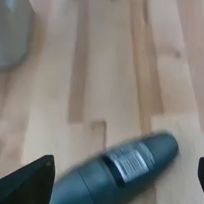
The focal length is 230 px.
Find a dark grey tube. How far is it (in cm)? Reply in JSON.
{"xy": [111, 178], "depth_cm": 16.3}
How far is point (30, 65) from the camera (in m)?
0.29
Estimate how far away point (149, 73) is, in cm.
24.5
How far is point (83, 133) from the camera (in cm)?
22.8
